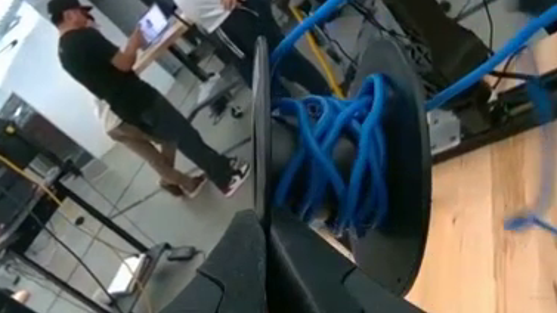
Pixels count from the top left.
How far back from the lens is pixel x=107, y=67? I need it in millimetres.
~2685 mm.
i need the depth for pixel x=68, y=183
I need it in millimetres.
~2812 mm.
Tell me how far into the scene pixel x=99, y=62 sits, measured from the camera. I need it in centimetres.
~265.6 cm.
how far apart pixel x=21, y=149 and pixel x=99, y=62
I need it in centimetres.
~66.2 cm.
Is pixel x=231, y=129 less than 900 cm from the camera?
Yes.
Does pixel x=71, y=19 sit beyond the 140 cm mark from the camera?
Yes.
